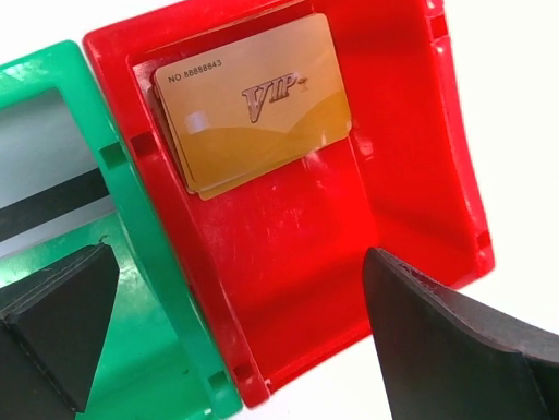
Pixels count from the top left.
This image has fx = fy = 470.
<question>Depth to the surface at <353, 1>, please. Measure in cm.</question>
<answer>20.0</answer>
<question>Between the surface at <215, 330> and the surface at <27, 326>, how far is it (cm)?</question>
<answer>8.2</answer>
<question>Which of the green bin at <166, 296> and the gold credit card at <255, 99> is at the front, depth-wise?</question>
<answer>green bin</answer>
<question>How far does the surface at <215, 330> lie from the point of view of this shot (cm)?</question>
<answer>16.6</answer>
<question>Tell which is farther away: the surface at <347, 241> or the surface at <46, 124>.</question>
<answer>surface at <347, 241></answer>
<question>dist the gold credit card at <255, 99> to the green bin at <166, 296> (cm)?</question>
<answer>10.4</answer>
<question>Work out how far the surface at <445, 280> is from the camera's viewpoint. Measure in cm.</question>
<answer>21.2</answer>
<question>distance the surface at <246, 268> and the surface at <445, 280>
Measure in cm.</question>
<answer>9.8</answer>
